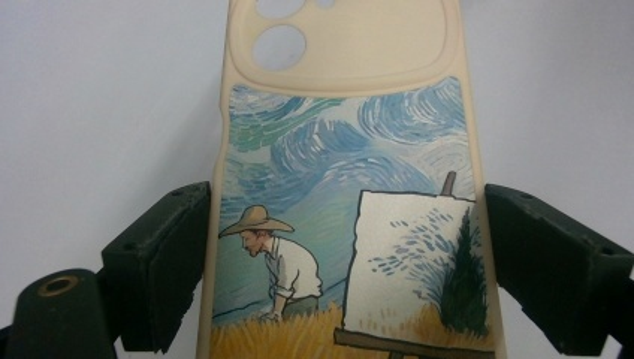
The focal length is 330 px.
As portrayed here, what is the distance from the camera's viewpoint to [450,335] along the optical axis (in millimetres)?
71

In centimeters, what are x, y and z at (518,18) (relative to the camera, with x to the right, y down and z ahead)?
(15.9, -12.7, 25.5)

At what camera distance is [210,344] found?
71mm

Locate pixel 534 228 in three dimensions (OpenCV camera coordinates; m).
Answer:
(0.046, 0.010, 0.068)

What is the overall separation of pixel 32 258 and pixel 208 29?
181 mm

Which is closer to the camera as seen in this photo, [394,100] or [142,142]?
[394,100]

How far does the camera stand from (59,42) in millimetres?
224

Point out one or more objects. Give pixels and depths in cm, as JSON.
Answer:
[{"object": "case", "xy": [344, 195], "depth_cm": 8.1}]

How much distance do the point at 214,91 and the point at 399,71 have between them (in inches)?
6.25

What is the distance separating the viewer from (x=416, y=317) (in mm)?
72

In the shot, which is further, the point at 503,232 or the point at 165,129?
the point at 165,129

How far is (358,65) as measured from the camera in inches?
3.68

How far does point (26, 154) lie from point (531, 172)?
0.32 metres

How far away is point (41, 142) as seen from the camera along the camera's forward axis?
200mm

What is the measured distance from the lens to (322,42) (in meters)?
0.10

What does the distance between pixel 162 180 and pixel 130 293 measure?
151 millimetres

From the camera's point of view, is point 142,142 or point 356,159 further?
point 142,142

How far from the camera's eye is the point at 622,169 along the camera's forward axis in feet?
0.71
